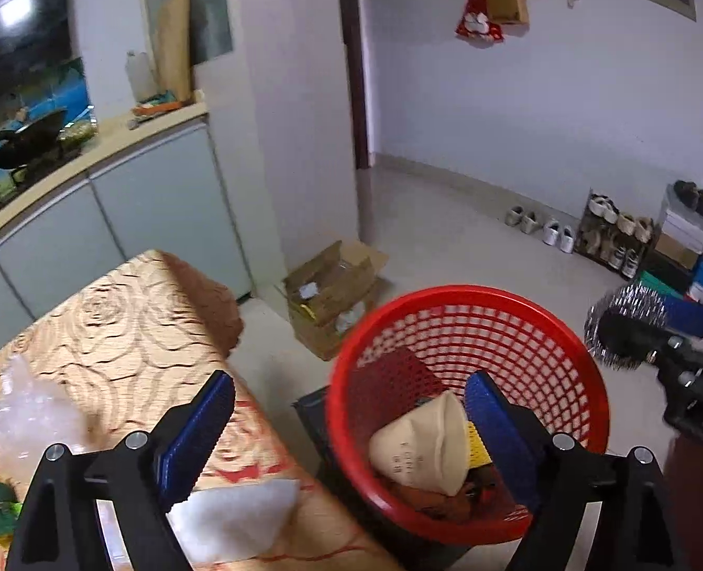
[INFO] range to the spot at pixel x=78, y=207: 0.61m
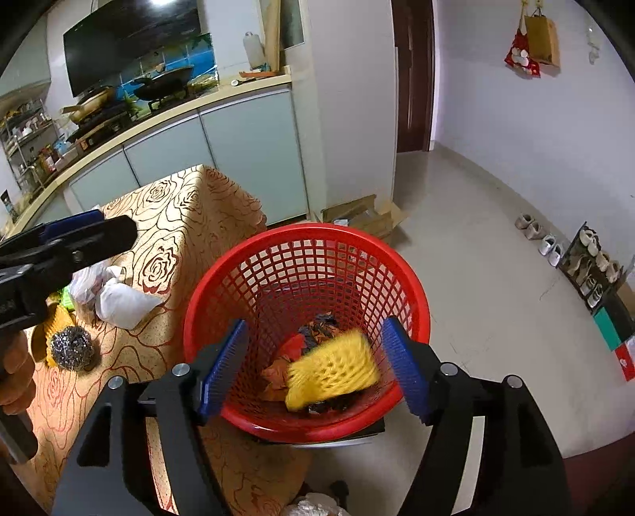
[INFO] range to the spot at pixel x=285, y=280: 0.30m
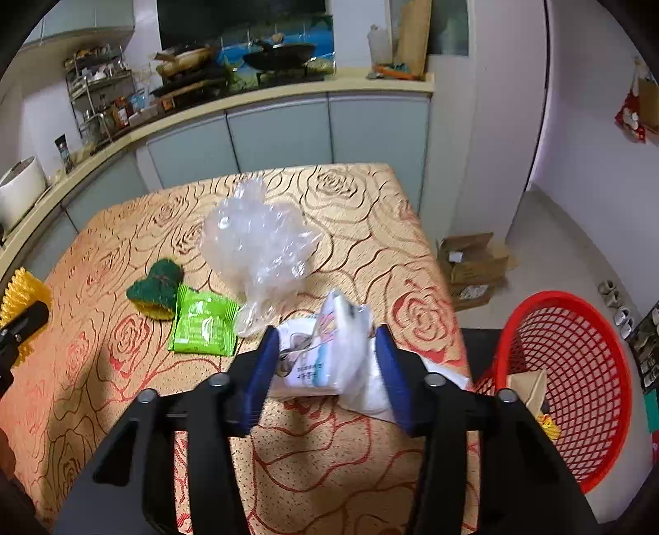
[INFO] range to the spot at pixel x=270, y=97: 0.70m
